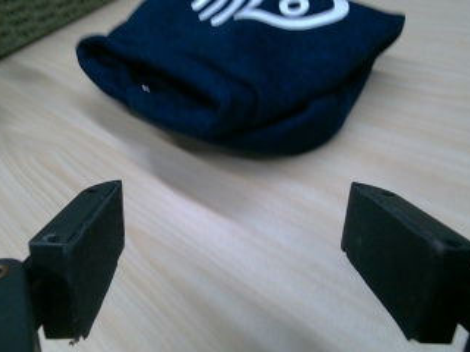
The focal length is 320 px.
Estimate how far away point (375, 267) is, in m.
0.083
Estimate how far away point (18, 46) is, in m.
0.357
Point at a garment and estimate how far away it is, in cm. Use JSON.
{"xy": [244, 66], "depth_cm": 17.7}
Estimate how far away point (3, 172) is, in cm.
22.5
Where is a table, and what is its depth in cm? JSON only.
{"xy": [222, 242], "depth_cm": 15.9}
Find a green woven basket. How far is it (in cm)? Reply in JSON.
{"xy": [16, 22], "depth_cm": 34.7}
